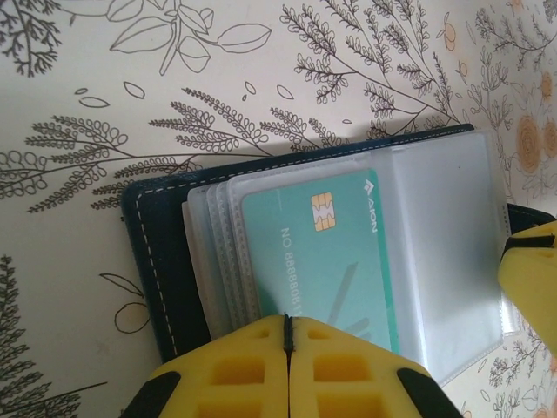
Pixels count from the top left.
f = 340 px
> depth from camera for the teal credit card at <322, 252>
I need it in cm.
That's 10.4 cm.
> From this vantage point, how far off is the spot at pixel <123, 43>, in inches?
I'd estimate 3.3 in.
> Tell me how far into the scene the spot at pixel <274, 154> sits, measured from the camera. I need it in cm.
11.1 cm.
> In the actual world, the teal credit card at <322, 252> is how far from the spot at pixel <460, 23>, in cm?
approx 15.6 cm
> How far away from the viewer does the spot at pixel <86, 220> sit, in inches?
Around 3.2 in.
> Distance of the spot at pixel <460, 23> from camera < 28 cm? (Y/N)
Y.
